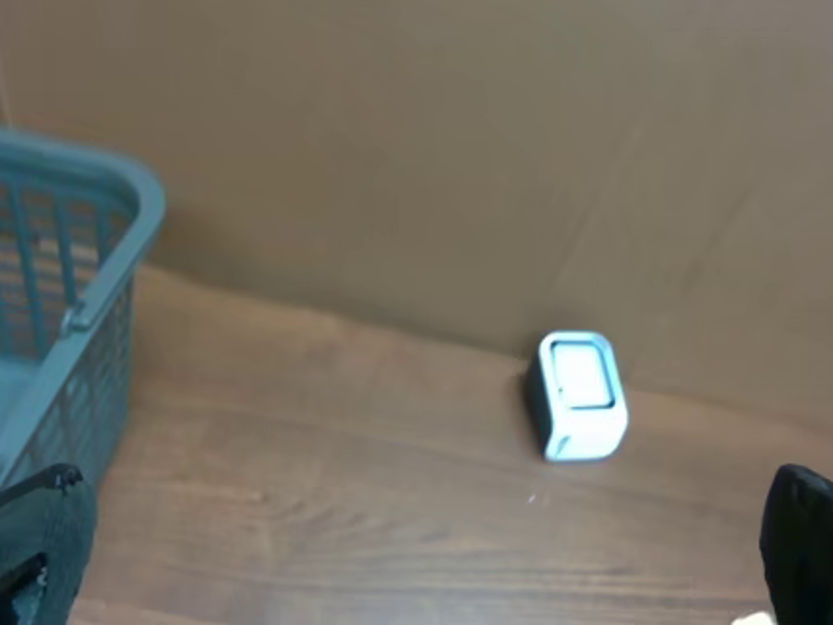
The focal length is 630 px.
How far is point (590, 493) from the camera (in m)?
0.691
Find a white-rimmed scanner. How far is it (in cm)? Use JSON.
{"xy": [575, 388], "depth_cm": 69.9}
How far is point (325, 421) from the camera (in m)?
0.684
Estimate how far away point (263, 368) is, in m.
0.715
